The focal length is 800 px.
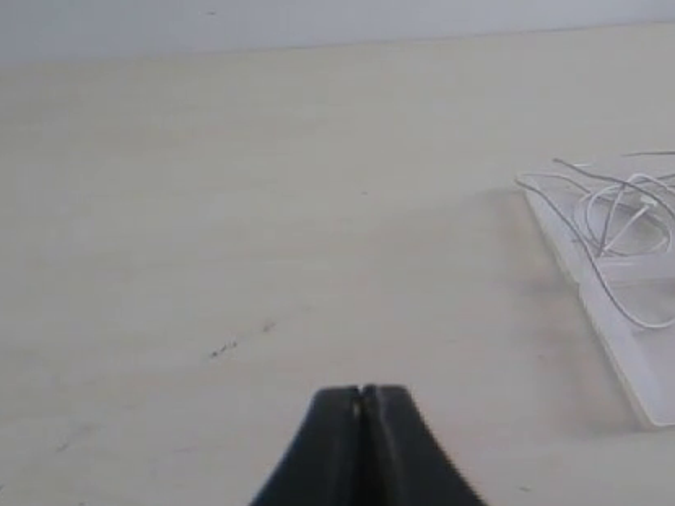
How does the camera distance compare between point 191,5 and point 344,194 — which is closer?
point 344,194

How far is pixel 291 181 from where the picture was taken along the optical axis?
1.651 feet

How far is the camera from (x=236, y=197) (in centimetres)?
49.0

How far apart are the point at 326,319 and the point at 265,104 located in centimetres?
24.5

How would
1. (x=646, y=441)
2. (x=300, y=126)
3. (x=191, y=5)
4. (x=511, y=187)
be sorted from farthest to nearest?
(x=191, y=5), (x=300, y=126), (x=511, y=187), (x=646, y=441)

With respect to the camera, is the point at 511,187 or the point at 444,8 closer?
the point at 511,187

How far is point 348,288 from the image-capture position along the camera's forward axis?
417 millimetres

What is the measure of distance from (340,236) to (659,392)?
0.611 feet

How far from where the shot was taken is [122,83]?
24.72 inches

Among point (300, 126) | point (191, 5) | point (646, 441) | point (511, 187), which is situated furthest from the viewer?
point (191, 5)

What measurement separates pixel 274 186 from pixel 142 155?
0.10m

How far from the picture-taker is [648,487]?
31.4cm

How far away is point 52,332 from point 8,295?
44 millimetres

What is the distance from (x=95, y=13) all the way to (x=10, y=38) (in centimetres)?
7.1

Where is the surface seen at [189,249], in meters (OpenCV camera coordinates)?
(-0.083, -0.002, 0.449)

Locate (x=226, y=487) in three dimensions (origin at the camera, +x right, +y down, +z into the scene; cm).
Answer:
(-4.4, 9.3, 32.2)

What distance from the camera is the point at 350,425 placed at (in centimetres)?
10.2

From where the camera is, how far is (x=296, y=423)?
1.136 ft

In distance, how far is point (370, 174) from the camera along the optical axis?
507 mm

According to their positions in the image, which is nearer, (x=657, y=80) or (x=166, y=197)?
(x=166, y=197)

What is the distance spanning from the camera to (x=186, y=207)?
48.4 cm

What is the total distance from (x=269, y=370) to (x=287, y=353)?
0.01 meters

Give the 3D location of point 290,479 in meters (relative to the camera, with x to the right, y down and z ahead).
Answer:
(-0.005, 0.025, 0.089)
